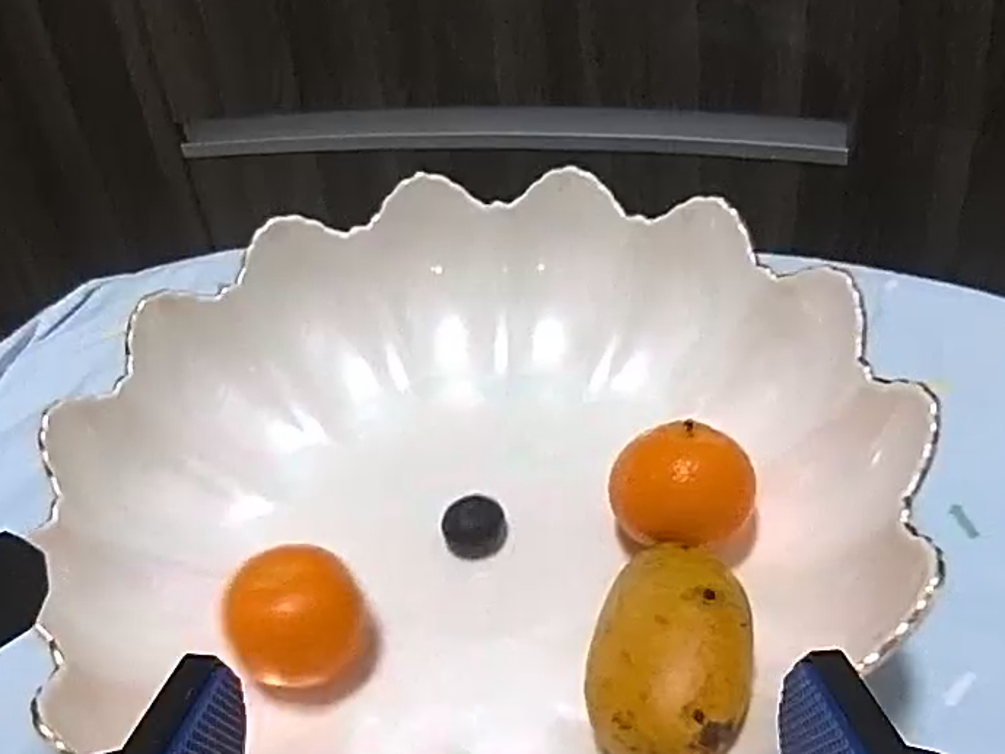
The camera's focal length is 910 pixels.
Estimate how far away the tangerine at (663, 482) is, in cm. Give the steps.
Physical size: about 4.5 cm
Edges: (608, 482), (754, 482)
Size in pixels = 754 - 608 = 146 px
Distance from the camera = focal length * physical size / size in pixels = 910 * 4.5 / 146 = 28.0 cm
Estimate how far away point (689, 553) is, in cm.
24.9
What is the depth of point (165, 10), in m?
0.672
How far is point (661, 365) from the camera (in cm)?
33.5
